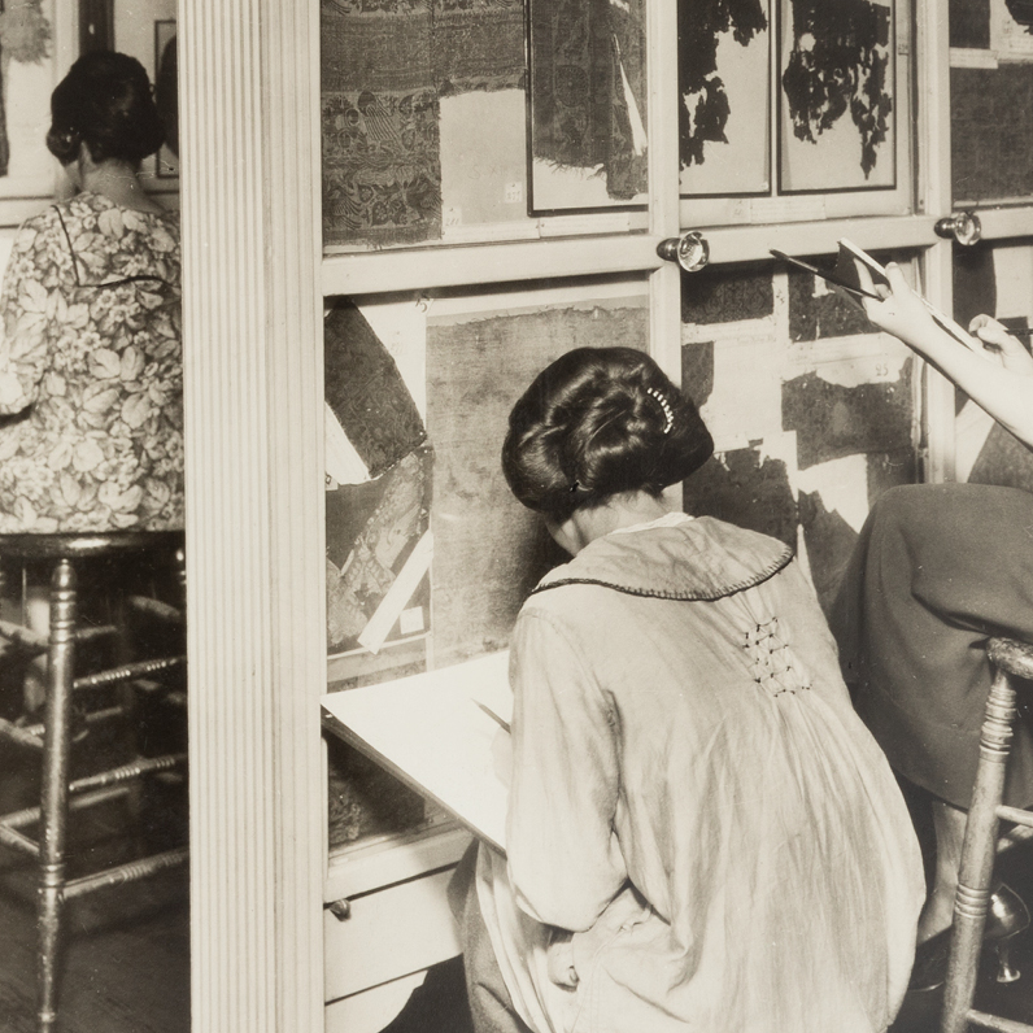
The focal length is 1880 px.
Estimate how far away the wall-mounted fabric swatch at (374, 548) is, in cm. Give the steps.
Edges: (415, 448), (355, 647)
Physical span ≈ 25.3 cm
Apparent span = √((415 − 355)² + (647 − 448)²) = 208 px
Depth = focal length × physical span / apparent span = 1880 × 25.3 / 208 = 228.7 cm
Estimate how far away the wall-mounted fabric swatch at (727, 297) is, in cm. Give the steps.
Edges: (681, 299), (772, 289)
Physical span ≈ 12.2 cm
Apparent span = √((772 − 681)² + (299 − 289)²) = 92 px
Depth = focal length × physical span / apparent span = 1880 × 12.2 / 92 = 249.3 cm
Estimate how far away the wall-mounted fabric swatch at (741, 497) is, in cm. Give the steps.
Edges: (683, 483), (797, 520)
Physical span ≈ 16.4 cm
Apparent span = √((797 − 683)² + (520 − 483)²) = 120 px
Depth = focal length × physical span / apparent span = 1880 × 16.4 / 120 = 256.9 cm
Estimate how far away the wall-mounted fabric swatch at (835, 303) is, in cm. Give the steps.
Edges: (790, 328), (882, 329)
Physical span ≈ 12.7 cm
Apparent span = √((882 − 790)² + (329 − 328)²) = 92 px
Depth = focal length × physical span / apparent span = 1880 × 12.7 / 92 = 259.5 cm
